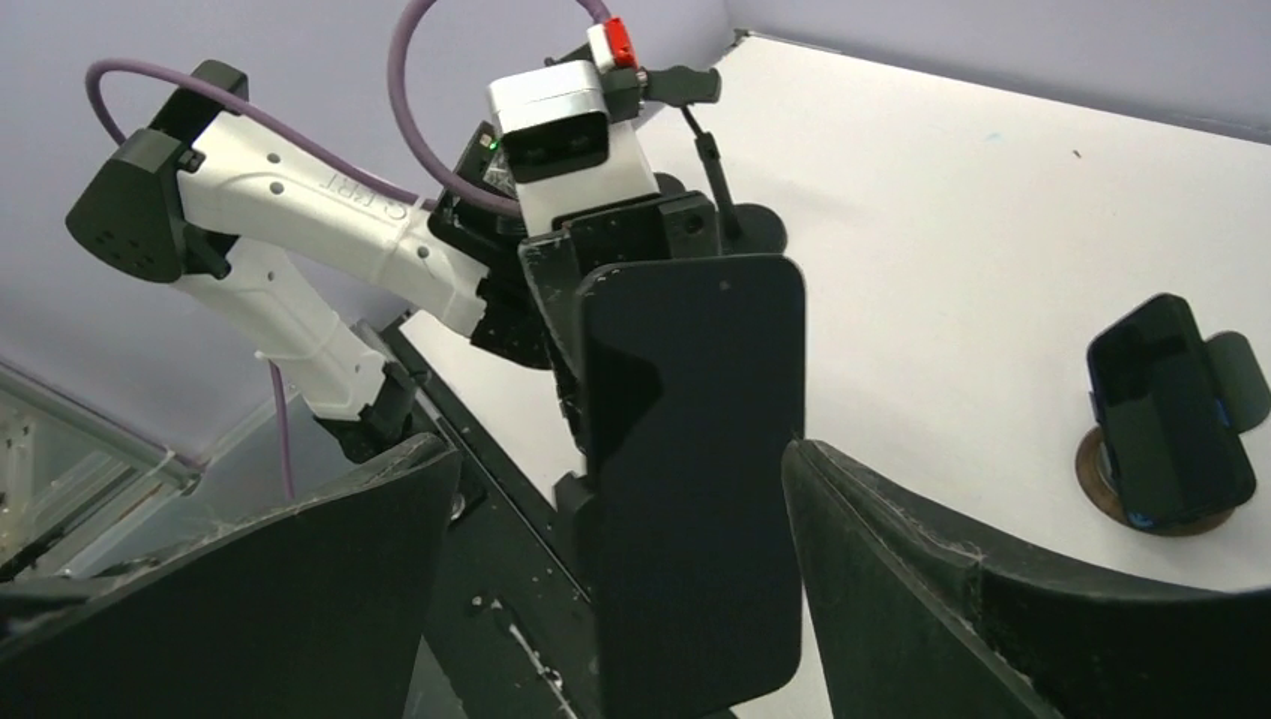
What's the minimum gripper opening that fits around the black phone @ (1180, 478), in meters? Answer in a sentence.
In reality, the black phone @ (1180, 478) is 0.072 m wide.
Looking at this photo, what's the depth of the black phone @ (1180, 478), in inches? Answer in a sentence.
Relative to the camera, the black phone @ (1180, 478) sits at a depth of 14.8 in.
